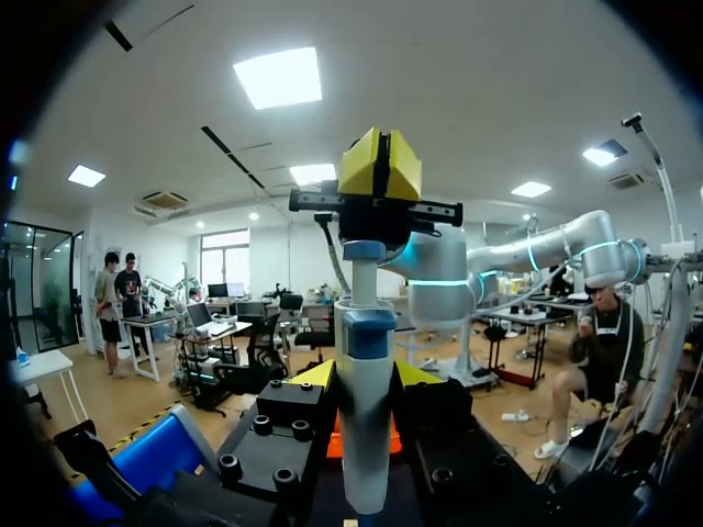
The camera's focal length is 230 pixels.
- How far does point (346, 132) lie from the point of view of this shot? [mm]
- Looks like 2086 millimeters.
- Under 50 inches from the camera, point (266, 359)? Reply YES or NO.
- NO.
